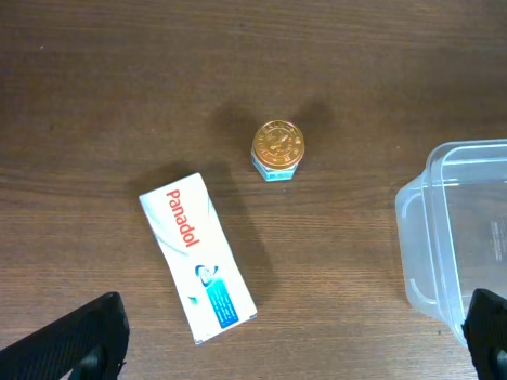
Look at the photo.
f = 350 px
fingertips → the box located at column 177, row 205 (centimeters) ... 20.4
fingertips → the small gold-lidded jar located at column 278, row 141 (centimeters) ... 19.0
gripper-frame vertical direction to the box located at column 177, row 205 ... down
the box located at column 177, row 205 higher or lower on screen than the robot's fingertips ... higher
